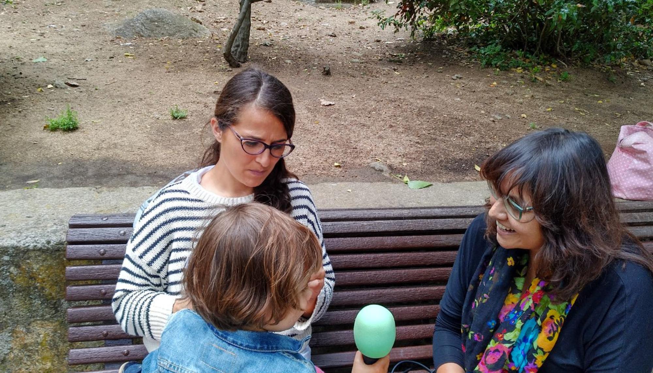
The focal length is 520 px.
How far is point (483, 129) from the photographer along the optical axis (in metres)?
5.60

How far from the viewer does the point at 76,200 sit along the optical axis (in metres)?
2.80

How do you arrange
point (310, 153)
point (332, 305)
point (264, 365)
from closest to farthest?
point (264, 365)
point (332, 305)
point (310, 153)

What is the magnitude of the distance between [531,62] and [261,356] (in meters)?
7.14

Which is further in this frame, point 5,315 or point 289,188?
point 5,315

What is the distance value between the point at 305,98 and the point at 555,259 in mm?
4800

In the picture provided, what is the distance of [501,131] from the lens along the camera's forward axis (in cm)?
558

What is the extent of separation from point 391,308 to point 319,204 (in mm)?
800

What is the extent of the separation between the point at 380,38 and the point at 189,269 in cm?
811

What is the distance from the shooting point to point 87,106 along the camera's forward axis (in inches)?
220

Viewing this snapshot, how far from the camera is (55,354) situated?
2521 millimetres

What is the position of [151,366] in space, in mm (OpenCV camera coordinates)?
(-474, 490, 1421)

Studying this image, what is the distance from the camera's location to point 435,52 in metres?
8.00

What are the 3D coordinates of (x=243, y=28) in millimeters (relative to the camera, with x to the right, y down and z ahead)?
(-1073, -2044, 6781)

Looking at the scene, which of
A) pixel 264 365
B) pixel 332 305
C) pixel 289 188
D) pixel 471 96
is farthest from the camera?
pixel 471 96

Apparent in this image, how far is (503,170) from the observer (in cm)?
164

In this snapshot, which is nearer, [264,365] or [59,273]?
[264,365]

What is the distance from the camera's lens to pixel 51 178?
13.5ft

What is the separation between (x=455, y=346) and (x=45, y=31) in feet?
25.9

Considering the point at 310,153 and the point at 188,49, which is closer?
the point at 310,153

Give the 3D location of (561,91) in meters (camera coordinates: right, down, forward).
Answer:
(3.02, -1.22, 6.73)

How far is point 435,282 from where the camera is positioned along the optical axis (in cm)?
256

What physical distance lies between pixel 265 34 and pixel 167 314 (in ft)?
24.5
